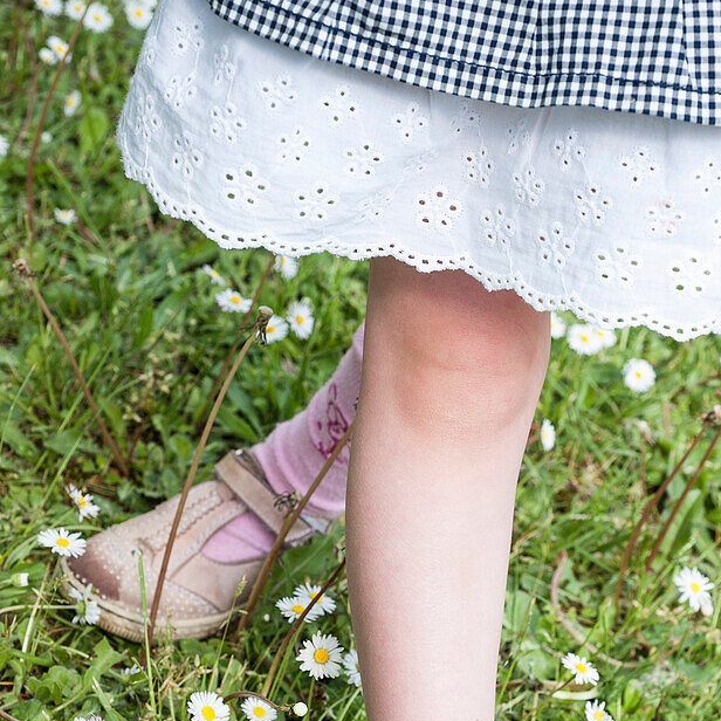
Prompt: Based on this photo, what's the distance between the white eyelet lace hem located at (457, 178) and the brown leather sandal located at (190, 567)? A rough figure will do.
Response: About 10 inches.

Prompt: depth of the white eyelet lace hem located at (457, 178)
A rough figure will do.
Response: About 24 inches.

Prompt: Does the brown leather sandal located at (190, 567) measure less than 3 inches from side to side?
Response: Yes.

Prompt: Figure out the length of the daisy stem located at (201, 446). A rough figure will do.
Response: About 6 inches.

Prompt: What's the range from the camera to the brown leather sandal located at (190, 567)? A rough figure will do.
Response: About 32 inches.

